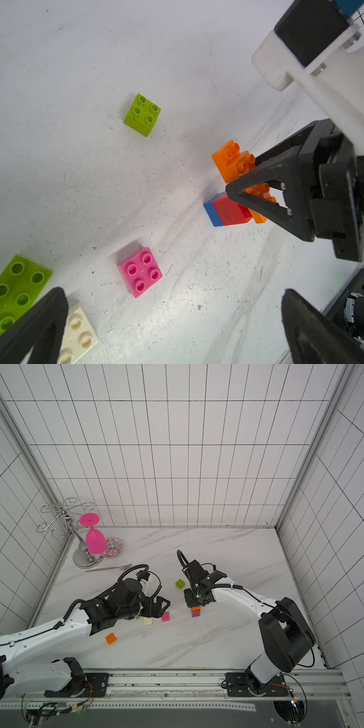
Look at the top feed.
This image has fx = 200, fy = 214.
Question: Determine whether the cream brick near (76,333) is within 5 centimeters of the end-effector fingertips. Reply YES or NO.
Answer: NO.

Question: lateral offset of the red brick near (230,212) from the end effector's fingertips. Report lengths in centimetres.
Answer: 6.2 right

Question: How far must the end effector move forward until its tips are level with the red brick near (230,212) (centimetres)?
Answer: 12.7

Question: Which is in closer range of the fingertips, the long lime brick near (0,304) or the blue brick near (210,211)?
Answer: long lime brick

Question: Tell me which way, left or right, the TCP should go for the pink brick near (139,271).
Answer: left

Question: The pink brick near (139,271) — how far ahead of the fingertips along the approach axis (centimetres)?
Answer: 7.3

